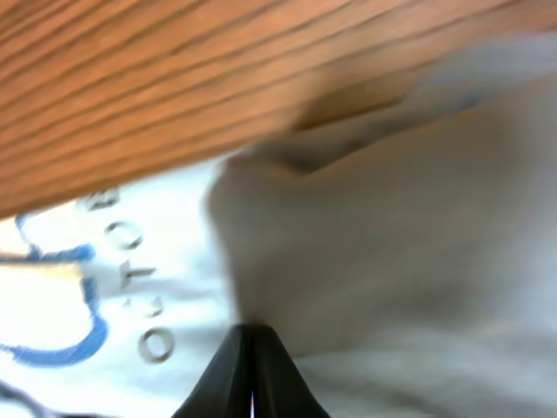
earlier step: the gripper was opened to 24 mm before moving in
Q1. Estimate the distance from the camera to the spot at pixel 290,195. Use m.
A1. 0.130 meters

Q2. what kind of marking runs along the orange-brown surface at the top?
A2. dark, roughly parallel lines

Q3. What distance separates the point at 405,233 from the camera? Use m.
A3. 0.127 meters

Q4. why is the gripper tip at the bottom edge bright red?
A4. it isn't red, the gripper tip at the bottom is black.

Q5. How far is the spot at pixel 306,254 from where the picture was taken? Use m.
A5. 0.134 meters

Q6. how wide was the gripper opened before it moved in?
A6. 24 mm

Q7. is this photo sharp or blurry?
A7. quite blurry

